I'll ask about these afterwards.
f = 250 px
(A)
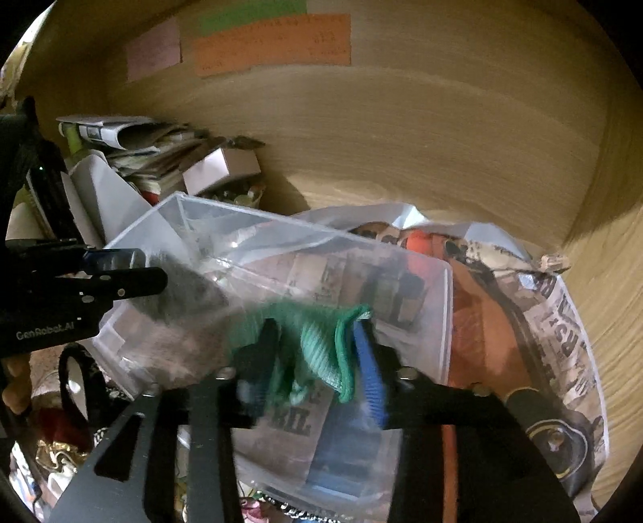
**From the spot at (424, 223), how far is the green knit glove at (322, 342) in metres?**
0.220

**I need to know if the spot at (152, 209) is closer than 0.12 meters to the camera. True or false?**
false

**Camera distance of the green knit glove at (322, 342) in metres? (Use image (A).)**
0.117

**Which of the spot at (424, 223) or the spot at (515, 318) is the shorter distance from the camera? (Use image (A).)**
spot at (515, 318)

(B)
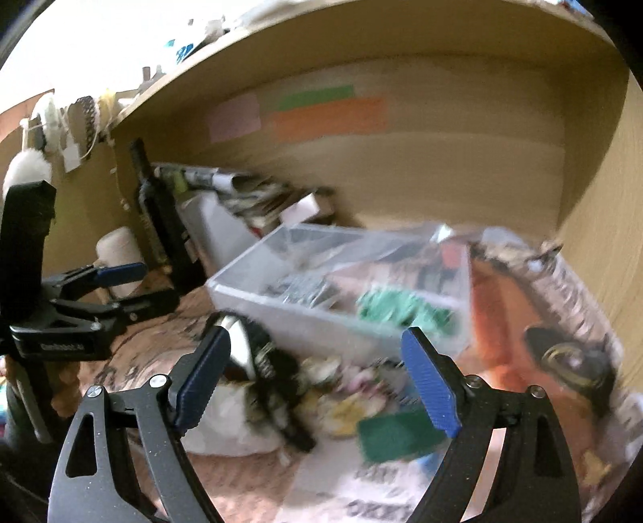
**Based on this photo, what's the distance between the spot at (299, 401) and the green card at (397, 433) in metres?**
0.087

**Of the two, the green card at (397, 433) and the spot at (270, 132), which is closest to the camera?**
green card at (397, 433)

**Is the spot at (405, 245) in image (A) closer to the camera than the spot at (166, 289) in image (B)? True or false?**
false

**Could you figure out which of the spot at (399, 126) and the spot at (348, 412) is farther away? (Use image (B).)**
spot at (399, 126)

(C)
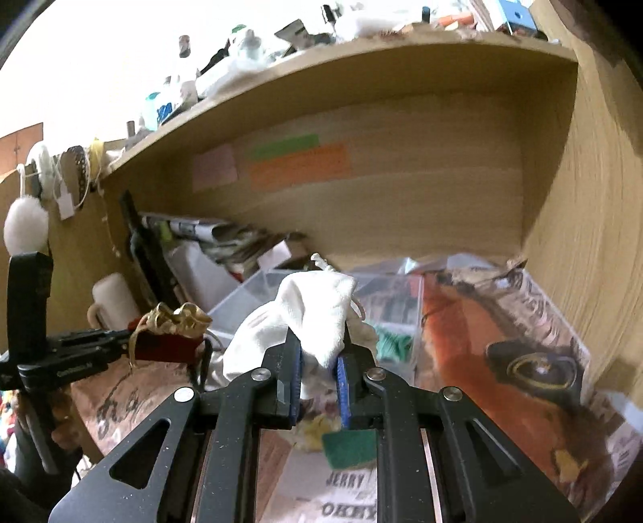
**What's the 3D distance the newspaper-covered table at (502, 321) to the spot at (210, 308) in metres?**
0.484

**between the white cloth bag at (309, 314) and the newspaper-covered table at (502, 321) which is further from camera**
newspaper-covered table

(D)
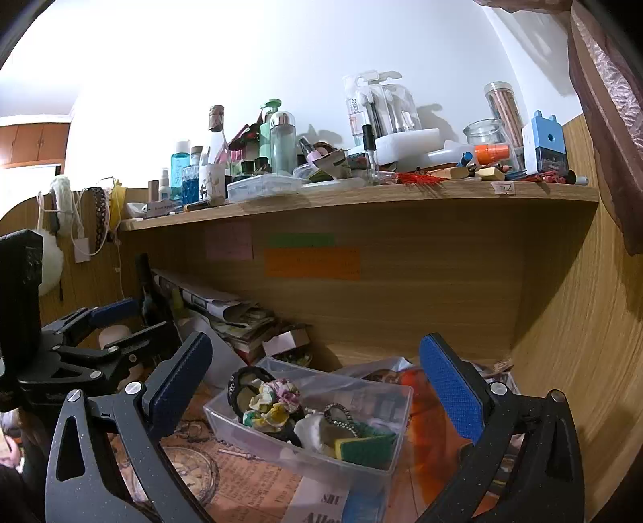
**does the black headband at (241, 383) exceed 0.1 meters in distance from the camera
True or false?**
true

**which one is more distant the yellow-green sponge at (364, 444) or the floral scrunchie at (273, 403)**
floral scrunchie

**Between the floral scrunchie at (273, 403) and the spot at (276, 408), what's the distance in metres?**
0.009

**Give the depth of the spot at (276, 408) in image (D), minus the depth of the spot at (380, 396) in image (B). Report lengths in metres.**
0.112

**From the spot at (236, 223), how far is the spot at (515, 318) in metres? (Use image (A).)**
0.299

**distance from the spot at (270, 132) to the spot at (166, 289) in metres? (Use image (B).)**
0.390

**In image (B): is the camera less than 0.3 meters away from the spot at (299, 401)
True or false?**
true

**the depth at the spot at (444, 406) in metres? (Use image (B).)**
0.064

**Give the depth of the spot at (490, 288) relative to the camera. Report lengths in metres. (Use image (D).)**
0.365

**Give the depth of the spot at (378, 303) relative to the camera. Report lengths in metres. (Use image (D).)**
0.456

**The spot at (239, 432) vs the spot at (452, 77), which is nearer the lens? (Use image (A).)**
spot at (239, 432)

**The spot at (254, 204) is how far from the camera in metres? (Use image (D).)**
0.258

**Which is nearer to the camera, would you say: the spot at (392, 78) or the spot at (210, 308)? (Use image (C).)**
spot at (392, 78)

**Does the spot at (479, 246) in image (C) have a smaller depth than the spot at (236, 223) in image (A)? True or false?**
false

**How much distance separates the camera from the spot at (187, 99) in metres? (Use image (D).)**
0.553

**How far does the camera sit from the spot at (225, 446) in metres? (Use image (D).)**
0.288

